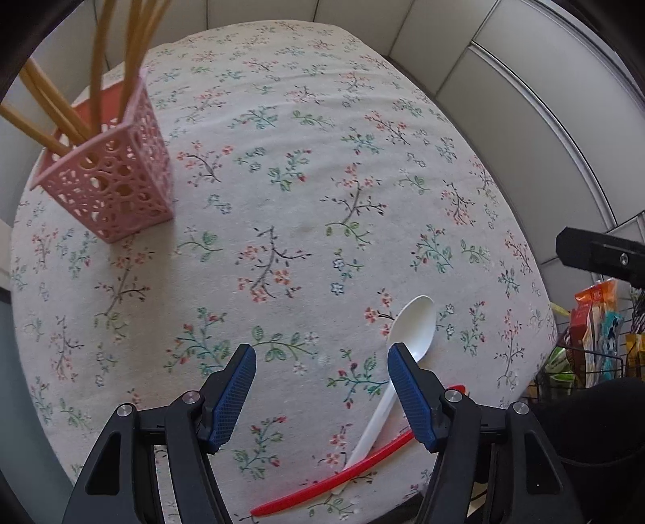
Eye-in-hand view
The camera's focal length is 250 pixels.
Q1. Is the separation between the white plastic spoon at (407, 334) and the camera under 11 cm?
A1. no

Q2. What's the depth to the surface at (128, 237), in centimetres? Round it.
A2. ~15 cm

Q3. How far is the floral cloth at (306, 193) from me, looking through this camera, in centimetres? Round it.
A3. ~19 cm

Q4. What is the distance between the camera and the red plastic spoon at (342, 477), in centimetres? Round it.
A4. ~13 cm

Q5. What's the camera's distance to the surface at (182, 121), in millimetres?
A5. ~195 mm

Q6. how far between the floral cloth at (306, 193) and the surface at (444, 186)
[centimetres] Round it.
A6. ~15 cm

